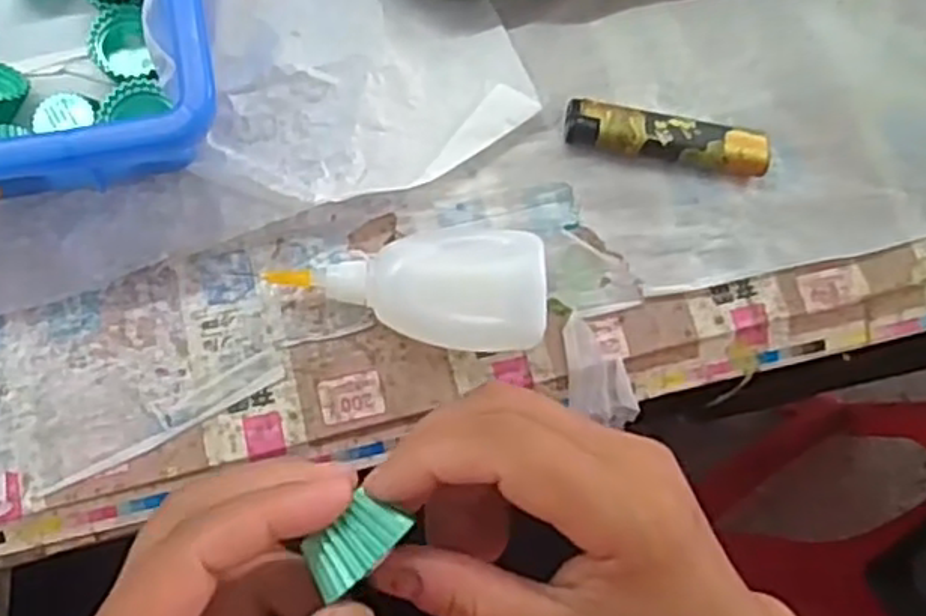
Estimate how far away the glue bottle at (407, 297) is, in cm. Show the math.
Edges: (265, 279), (548, 279)
Actual size ~ 10.6 cm
Apparent size = 548 - 265 = 283 px
Focal length ~ 880 px
Distance from the camera = focal length * actual size / apparent size = 880 * 10.6 / 283 = 33.0 cm
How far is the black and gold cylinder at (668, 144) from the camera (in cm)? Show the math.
Edges: (563, 121), (772, 160)
Actual size ~ 8.6 cm
Apparent size = sqrt((772 - 563)**2 + (160 - 121)**2) = 213 px
Distance from the camera = focal length * actual size / apparent size = 880 * 8.6 / 213 = 35.5 cm
